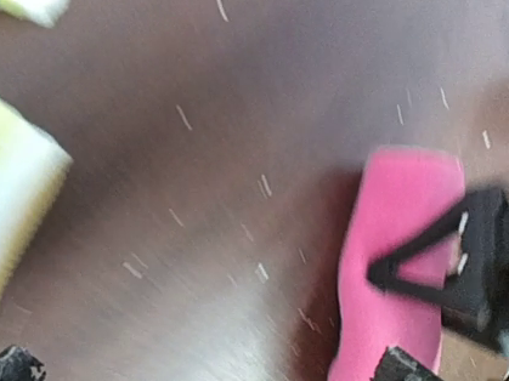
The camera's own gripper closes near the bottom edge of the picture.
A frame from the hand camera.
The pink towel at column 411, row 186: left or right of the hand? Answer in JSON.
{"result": "right"}
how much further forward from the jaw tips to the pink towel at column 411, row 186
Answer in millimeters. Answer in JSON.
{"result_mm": 134}
